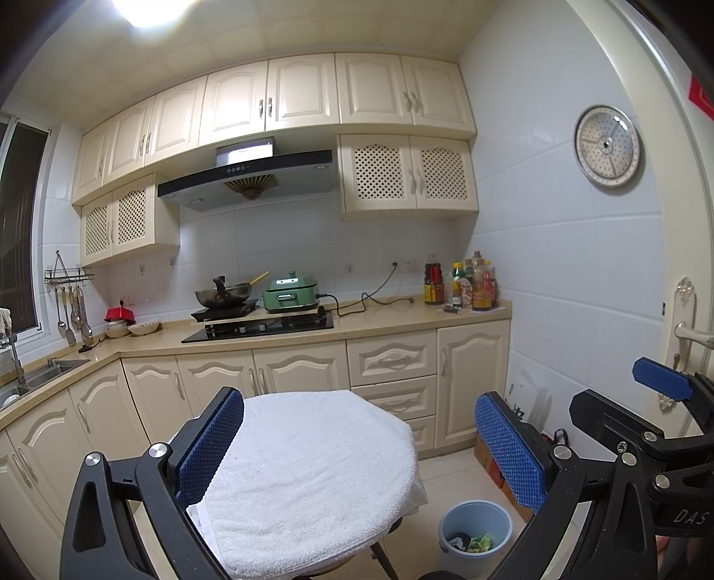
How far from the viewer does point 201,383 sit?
1179mm

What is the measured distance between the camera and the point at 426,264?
1635 millimetres

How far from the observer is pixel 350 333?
122.7cm

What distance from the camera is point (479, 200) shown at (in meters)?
1.333

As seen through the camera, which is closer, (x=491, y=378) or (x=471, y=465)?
(x=471, y=465)

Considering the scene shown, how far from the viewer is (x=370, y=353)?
1.274 meters

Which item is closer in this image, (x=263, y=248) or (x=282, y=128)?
(x=282, y=128)

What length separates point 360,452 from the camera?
426 mm

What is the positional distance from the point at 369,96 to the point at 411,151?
1.317ft

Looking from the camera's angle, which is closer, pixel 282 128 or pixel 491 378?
pixel 282 128

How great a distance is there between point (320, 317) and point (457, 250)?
3.158 feet

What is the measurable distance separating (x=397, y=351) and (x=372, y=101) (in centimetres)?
132.5

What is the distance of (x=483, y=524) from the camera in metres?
0.763

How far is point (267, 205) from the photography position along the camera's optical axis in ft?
5.278

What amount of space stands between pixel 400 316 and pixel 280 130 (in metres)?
1.145

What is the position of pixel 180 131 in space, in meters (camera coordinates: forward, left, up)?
(1.056, 0.983, 0.986)

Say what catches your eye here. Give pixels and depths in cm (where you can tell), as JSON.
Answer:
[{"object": "countertop", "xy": [379, 319], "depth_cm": 136.1}, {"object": "light blue bin", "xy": [474, 536], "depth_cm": 75.7}, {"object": "sink", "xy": [31, 379]}, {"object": "wok", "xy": [222, 294], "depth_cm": 126.8}, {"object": "white towel", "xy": [312, 473], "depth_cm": 38.3}, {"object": "green cooker", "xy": [290, 292], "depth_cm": 127.2}]

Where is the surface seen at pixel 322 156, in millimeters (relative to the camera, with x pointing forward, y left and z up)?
(1158, 173, 725)
